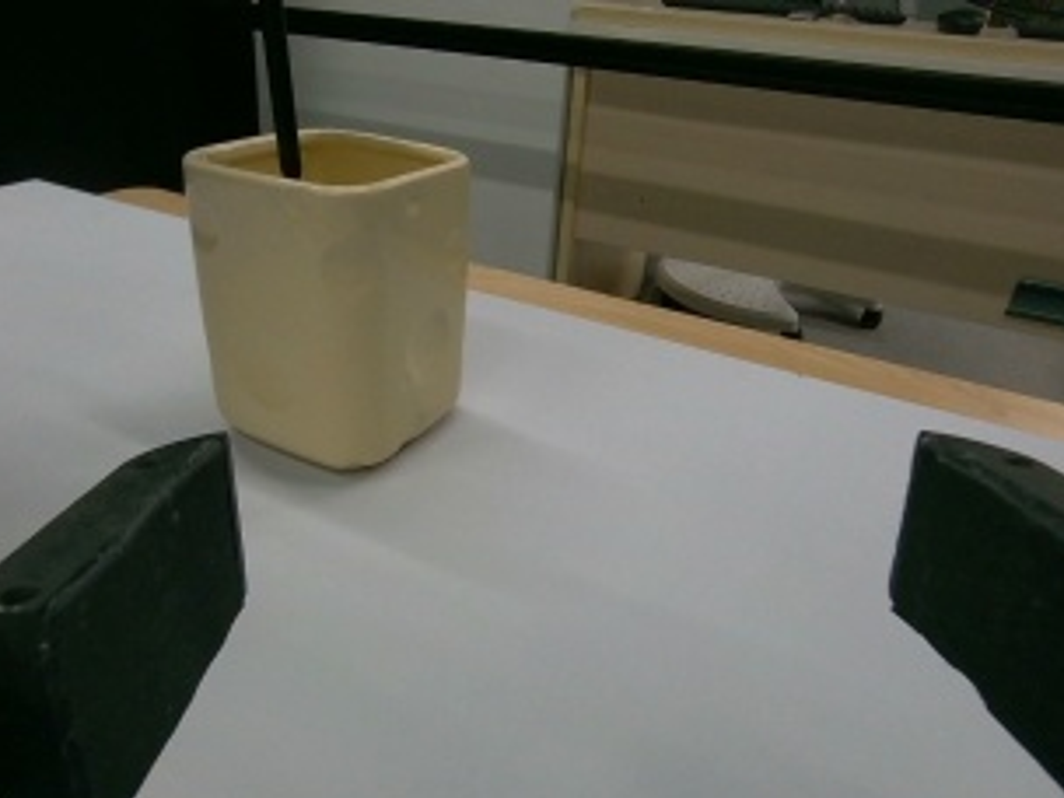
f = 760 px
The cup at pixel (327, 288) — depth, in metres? About 0.245 metres from the camera.
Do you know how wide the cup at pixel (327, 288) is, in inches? Just about 3.7 inches.
